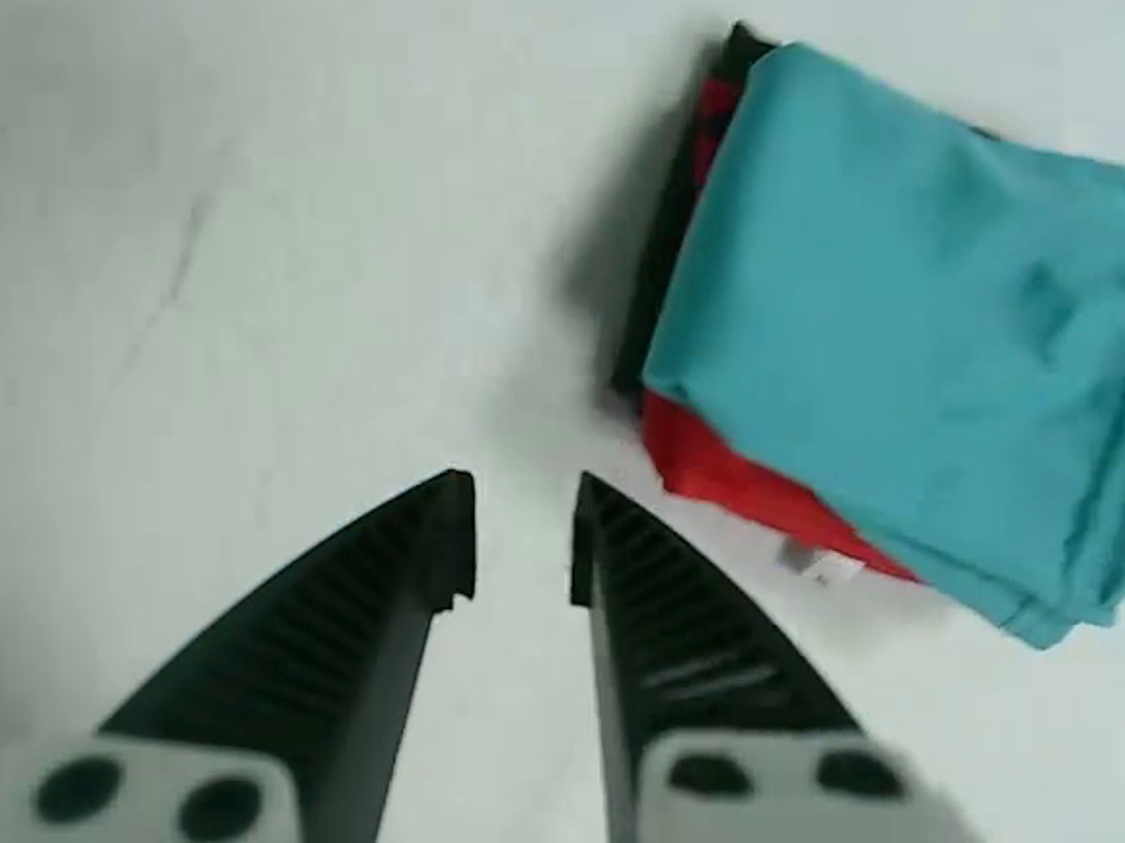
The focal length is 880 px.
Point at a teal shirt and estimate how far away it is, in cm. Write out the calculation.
Location: (890, 320)
Endpoints: (834, 551), (993, 134)
Size in pixels = sqrt((993 - 834)**2 + (551 - 134)**2) = 446 px
Real size ~ 14.2 cm
Depth = focal length * real size / size in pixels = 880 * 14.2 / 446 = 28.0 cm
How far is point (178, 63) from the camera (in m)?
0.29
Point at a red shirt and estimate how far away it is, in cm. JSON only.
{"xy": [736, 466], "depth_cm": 26.7}
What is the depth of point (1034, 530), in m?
0.26
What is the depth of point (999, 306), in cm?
26.9
